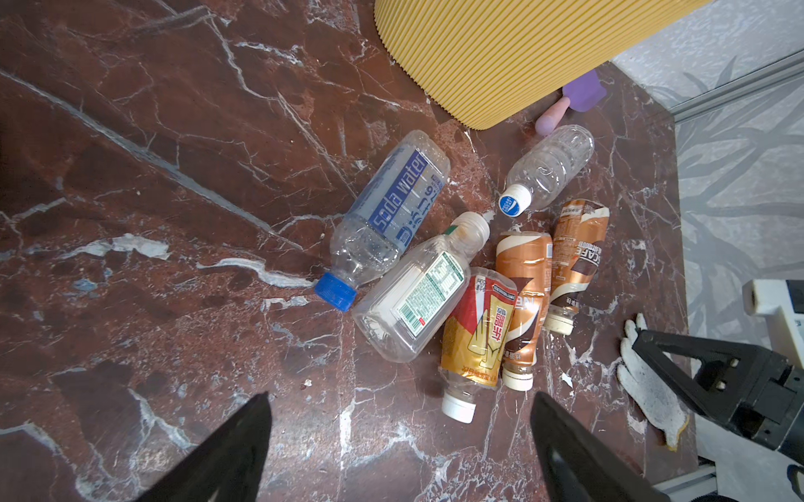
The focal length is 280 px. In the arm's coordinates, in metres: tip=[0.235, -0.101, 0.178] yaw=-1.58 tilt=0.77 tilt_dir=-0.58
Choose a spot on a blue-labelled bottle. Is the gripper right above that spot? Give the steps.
Blue-labelled bottle: at (375, 232)
Where the gripper would land: (304, 343)
Gap right in the picture: about 0.041 m
Gap up in the picture: about 0.084 m
Picture right, in the arm's axes = (cos(yaw), sin(yaw)) = (cos(-1.58), sin(-1.58)) = (-0.009, -1.000)
Picture up, in the arm's axes = (-sin(yaw), cos(yaw)) = (1.000, -0.009)
Move = gap right * picture right + gap up * picture up = 0.041 * (-0.009, -1.000) + 0.084 * (1.000, -0.009) = (0.084, -0.042) m
New position = tip + move = (0.235, -0.101) + (0.084, -0.042) = (0.319, -0.143) m
Length of the move = sqrt(0.084^2 + (-0.042)^2) = 0.094 m
Lined up (within 0.02 m)? 0.094 >= 0.02, so no
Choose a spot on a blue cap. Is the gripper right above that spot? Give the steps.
Blue cap: at (333, 290)
Where the gripper would land: (304, 343)
Gap right in the picture: about 0.014 m
Gap up in the picture: about 0.042 m
Picture right, in the arm's axes = (cos(yaw), sin(yaw)) = (cos(-1.58), sin(-1.58)) = (-0.009, -1.000)
Picture up, in the arm's axes = (-sin(yaw), cos(yaw)) = (1.000, -0.009)
Move = gap right * picture right + gap up * picture up = 0.014 * (-0.009, -1.000) + 0.042 * (1.000, -0.009) = (0.042, -0.014) m
New position = tip + move = (0.235, -0.101) + (0.042, -0.014) = (0.277, -0.115) m
Length of the move = sqrt(0.042^2 + (-0.014)^2) = 0.044 m
Lined up (within 0.02 m)? 0.044 >= 0.02, so no
